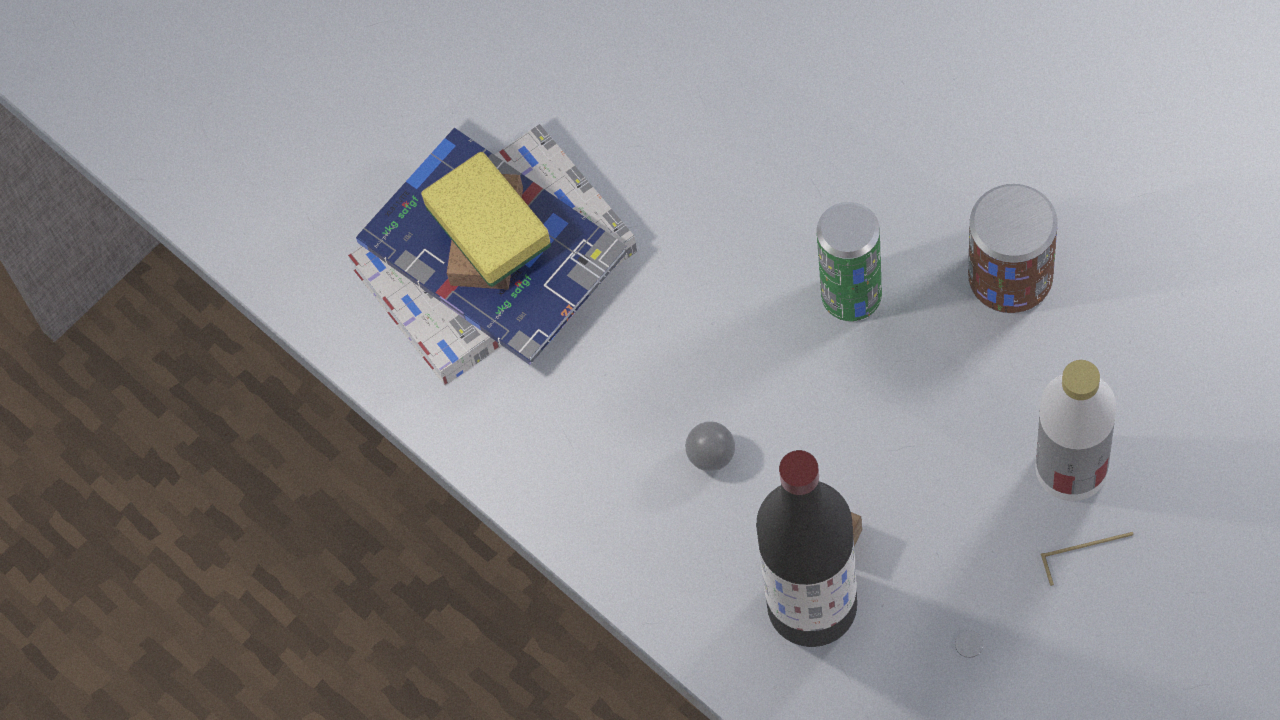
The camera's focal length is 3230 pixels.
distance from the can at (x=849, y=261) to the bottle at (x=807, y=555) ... 0.30 m
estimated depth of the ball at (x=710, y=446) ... 2.73 m
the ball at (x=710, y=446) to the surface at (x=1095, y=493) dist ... 0.33 m
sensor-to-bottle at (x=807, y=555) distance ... 2.52 m
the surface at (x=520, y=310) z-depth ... 2.80 m
